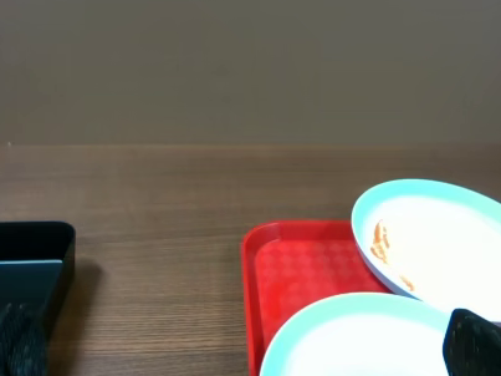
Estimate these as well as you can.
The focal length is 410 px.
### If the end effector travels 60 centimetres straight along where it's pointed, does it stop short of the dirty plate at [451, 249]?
No.

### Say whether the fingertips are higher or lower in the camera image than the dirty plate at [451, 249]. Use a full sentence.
In the camera image, the fingertips appear lower than the dirty plate at [451, 249].

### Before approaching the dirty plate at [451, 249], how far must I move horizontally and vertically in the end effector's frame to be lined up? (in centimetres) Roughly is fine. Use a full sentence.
The in-plane displacement from the gripper axis to the dirty plate at [451, 249] amounts to 21 centimetres right and 16 centimetres down.

